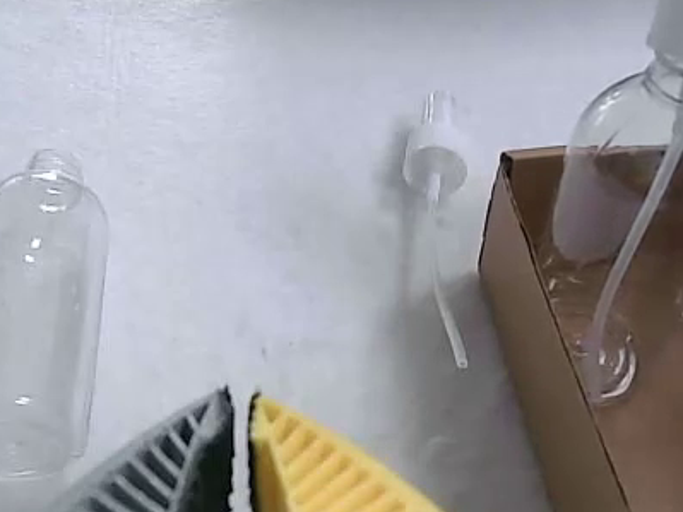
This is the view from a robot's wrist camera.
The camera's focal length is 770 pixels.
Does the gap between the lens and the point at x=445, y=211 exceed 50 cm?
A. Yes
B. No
B. No

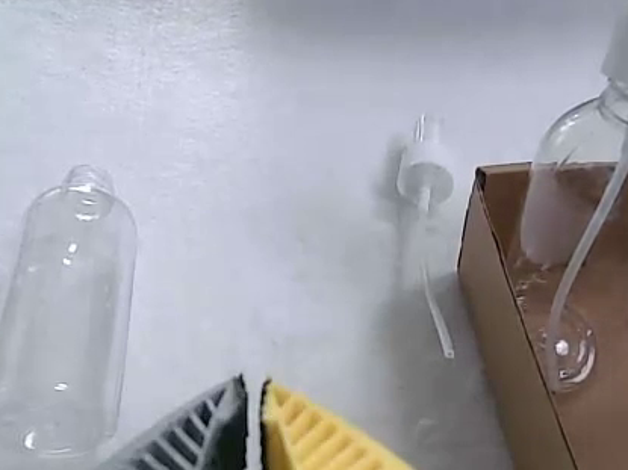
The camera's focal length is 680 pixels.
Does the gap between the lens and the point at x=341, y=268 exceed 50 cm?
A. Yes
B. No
B. No

